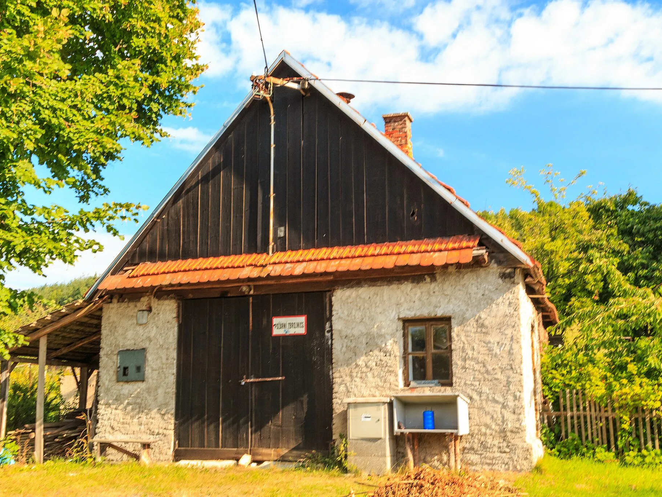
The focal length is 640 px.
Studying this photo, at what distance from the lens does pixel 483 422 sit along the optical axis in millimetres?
9609

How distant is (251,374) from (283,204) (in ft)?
10.1

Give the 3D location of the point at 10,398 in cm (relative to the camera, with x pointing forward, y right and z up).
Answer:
(1562, -773, -361)

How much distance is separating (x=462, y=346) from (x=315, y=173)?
159 inches

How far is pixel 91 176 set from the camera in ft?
48.5

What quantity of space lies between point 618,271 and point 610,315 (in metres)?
6.37

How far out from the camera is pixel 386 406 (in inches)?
384

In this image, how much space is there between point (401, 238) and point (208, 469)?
495 centimetres

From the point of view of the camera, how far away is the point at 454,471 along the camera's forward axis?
30.5 feet

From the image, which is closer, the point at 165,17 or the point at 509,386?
the point at 509,386

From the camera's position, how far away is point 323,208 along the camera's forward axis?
37.5 feet

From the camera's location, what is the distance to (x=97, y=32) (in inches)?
622

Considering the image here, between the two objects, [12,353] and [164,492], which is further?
[12,353]

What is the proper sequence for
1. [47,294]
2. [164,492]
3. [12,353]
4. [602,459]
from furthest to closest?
[47,294] > [12,353] > [602,459] > [164,492]

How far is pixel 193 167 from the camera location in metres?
12.7

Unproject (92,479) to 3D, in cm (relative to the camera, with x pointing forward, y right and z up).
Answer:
(998, -369, -356)

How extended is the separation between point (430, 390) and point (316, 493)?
253 cm

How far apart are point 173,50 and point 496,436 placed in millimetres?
12255

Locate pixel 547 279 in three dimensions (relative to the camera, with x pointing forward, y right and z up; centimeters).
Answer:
(2008, 679, -96)

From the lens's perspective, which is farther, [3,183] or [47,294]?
[47,294]

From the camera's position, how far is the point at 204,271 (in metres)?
11.7

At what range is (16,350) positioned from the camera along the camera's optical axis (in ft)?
45.7

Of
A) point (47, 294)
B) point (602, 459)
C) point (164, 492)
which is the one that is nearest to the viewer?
point (164, 492)
